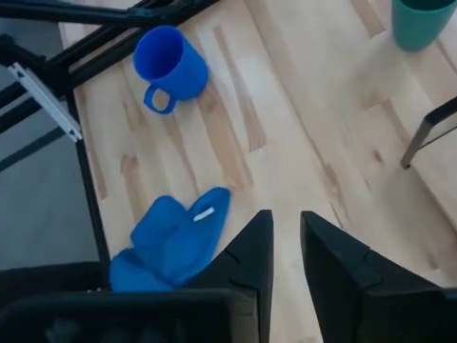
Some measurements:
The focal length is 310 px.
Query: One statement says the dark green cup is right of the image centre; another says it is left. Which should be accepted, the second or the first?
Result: The first.
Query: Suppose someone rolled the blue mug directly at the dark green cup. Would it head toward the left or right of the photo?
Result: Right.
